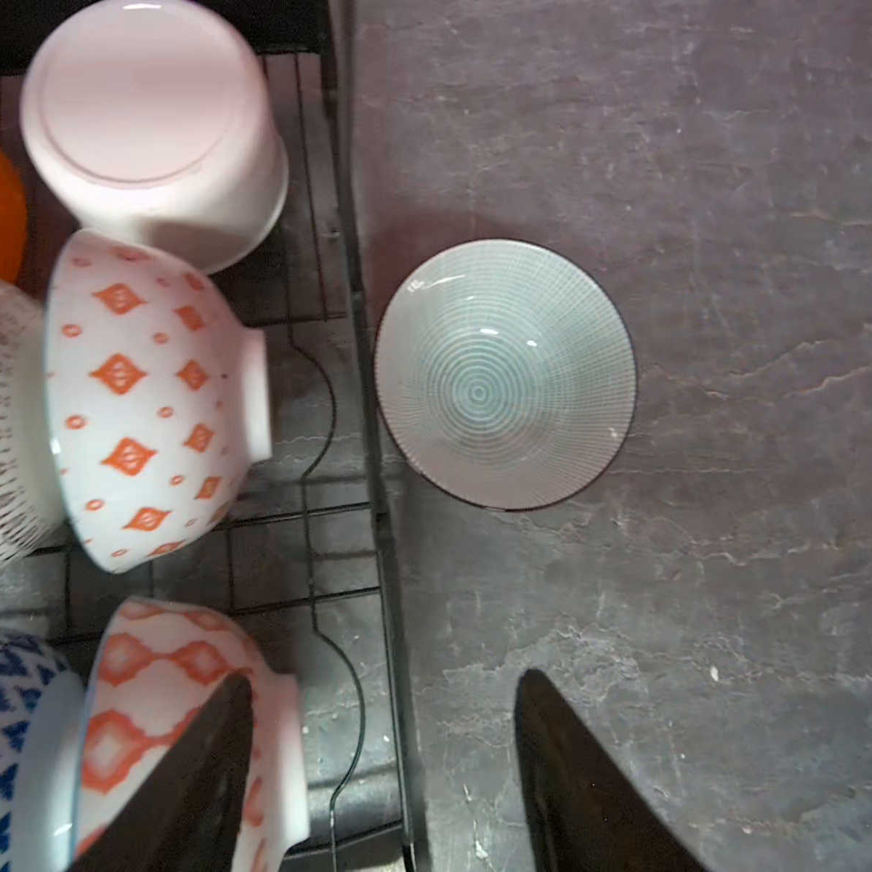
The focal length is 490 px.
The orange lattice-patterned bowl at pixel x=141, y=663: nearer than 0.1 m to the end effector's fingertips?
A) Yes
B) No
A
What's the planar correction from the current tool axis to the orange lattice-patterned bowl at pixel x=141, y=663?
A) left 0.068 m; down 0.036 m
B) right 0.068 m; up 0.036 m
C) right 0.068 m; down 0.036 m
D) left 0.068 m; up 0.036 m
A
